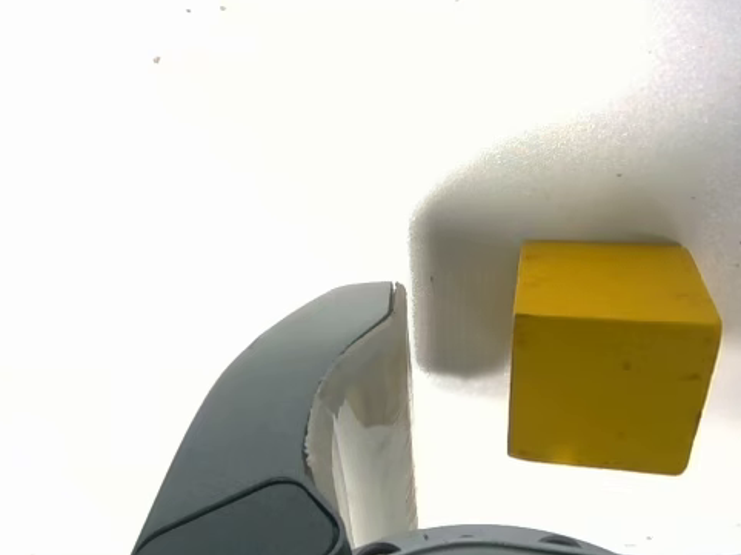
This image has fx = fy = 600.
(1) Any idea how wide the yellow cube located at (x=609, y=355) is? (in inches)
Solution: 1.4in
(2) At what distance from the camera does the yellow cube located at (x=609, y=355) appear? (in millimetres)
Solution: 109mm
